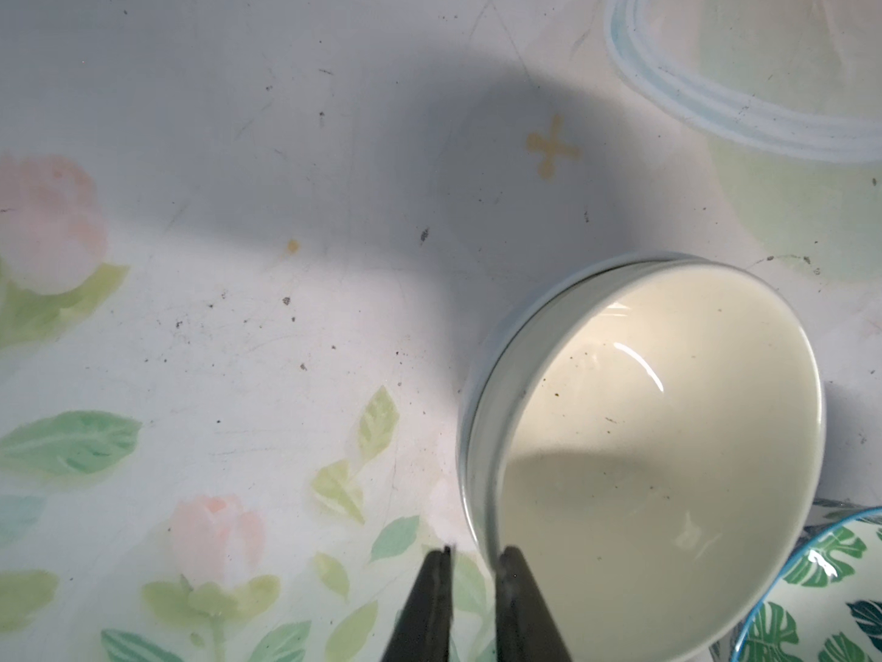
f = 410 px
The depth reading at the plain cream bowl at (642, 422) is 0.154m.
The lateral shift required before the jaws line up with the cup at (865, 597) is 0.201m to the right.
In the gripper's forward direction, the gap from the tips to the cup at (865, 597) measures 0.064m.
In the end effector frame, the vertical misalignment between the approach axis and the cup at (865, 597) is 0.124m down.
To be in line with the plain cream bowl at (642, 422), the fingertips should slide 0.064m to the right.
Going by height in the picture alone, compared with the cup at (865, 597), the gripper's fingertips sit higher.
